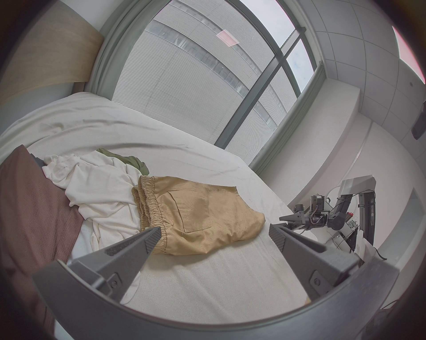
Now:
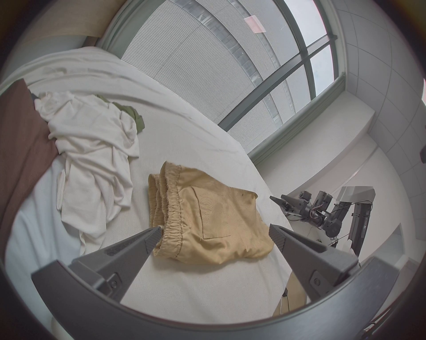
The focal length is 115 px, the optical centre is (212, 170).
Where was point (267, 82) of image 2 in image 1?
[253, 90]
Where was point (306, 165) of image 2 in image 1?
[310, 160]
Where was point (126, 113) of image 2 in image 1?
[130, 165]
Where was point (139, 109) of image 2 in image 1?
[140, 154]
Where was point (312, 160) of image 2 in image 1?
[314, 154]
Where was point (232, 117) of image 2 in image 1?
[227, 132]
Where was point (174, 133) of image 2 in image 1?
[176, 169]
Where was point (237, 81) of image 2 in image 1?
[224, 98]
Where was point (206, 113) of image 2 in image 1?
[202, 135]
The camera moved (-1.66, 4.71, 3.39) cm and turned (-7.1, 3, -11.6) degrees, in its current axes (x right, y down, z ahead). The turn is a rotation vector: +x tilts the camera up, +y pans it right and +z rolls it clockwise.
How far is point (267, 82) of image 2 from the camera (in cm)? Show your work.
In image 1: (253, 90)
Lens distortion: too large to triangulate
Depth by eye: about 111.6 cm
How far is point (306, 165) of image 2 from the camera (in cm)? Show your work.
In image 1: (310, 160)
Lens distortion: too large to triangulate
Depth by eye: about 158.1 cm
